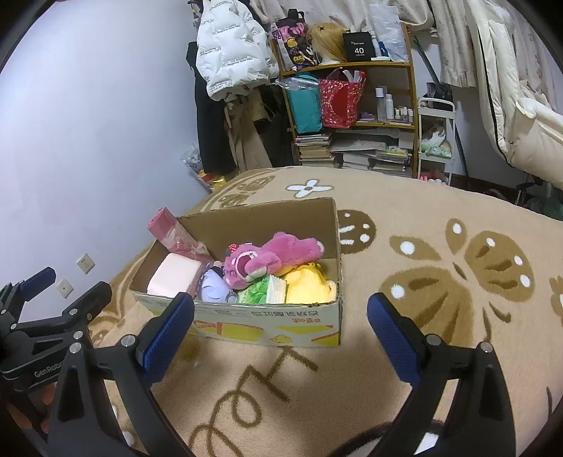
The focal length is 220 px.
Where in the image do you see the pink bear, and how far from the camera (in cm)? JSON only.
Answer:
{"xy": [271, 258], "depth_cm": 23.0}

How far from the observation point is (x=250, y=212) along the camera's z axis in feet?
0.934

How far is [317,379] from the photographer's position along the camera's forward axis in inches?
7.82

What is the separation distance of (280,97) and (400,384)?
1407 millimetres

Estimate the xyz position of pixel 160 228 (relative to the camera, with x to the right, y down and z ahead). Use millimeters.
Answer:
(-166, -6, 267)

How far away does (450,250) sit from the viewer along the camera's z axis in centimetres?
27.2

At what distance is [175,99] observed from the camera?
3.328ft

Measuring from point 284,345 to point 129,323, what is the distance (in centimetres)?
28.1

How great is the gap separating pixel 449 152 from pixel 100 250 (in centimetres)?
187.0

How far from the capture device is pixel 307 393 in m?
0.188

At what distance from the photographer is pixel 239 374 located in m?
0.220

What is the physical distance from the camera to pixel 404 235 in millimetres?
324

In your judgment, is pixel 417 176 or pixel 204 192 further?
pixel 204 192

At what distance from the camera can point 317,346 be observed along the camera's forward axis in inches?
8.86

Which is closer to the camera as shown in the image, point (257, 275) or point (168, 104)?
point (257, 275)

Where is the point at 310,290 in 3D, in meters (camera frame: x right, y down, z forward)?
(0.030, 0.058, 0.214)

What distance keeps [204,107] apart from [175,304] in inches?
47.43
